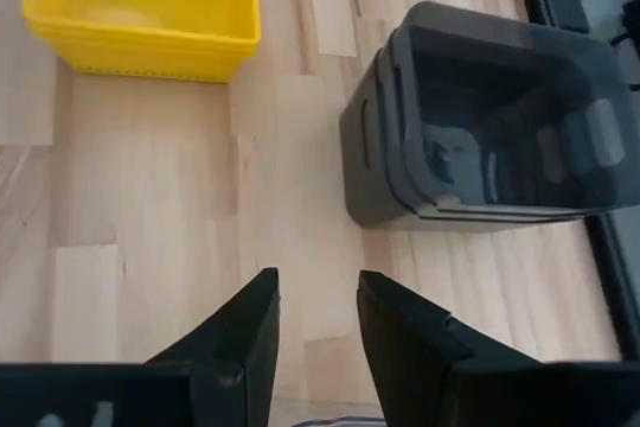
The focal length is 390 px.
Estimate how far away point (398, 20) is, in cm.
42.3
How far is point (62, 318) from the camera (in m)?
0.266
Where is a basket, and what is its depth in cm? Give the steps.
Location: (166, 39)
Endpoints: (48, 40), (257, 40)
Size in the image = 257 − 48 = 209 px
True size ≈ 14.1 cm
Distance = focal length × true size ÷ size in the image = 390 × 14.1 ÷ 209 = 26.3 cm
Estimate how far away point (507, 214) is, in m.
0.284
